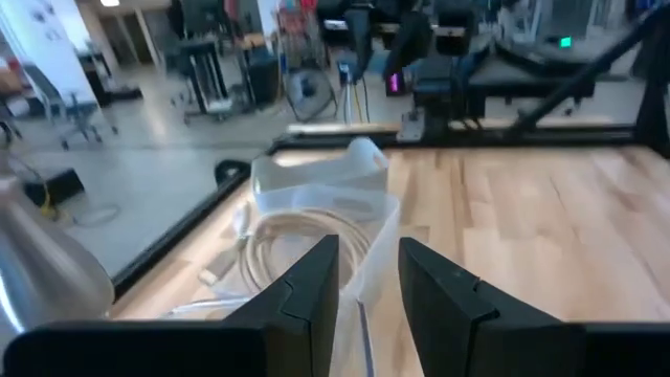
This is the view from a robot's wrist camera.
**Now determine: pixel column 101, row 174 or pixel column 81, row 283, which is farther from the camera?**
pixel column 101, row 174

**Is it the case that pixel column 177, row 71 lies farther from the camera than pixel column 515, row 273? Return a boolean.**
true

**How far into the scene is pixel column 32, row 293, counting from the camera? (Unit: centimeters)**
20.0 cm

**Which of pixel column 48, row 297 and pixel column 178, row 140 is at the greater distance from the camera?**
pixel column 178, row 140

